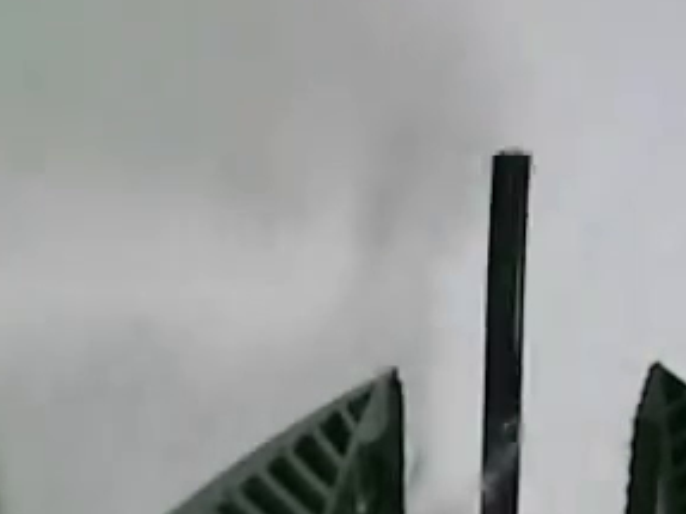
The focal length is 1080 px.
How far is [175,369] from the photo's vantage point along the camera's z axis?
144 mm

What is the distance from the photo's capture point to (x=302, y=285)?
0.469 ft

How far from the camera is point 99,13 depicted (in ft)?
0.446

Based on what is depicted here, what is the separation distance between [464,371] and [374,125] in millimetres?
35

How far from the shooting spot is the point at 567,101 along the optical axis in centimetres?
13.8

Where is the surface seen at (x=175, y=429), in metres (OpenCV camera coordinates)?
(-0.022, 0.022, 0.146)

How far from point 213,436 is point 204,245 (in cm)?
2.5

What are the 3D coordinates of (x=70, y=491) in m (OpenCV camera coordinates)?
(-0.035, 0.030, 0.147)

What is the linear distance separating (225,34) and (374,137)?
0.89 inches

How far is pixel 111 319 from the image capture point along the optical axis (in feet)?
0.470

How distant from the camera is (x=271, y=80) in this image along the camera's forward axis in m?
0.138

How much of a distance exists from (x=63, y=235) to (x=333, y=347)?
3.7cm

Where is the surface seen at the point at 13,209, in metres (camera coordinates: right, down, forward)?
(-0.041, -0.006, 0.141)

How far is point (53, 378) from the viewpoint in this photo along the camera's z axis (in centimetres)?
14.4

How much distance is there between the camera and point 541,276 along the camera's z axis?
14.3 centimetres

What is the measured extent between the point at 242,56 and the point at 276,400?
0.148 ft

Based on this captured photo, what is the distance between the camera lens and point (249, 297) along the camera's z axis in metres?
0.143

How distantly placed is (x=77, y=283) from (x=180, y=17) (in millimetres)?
36
